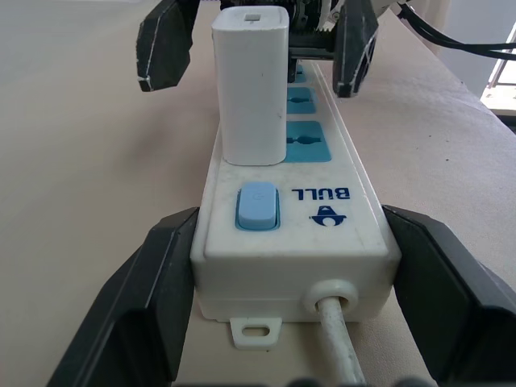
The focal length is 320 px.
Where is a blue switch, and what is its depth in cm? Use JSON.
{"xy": [255, 205], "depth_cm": 9.5}
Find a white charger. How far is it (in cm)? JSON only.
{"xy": [251, 84], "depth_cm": 9.7}
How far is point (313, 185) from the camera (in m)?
0.107
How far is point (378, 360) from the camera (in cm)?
9.5
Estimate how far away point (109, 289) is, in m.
0.065
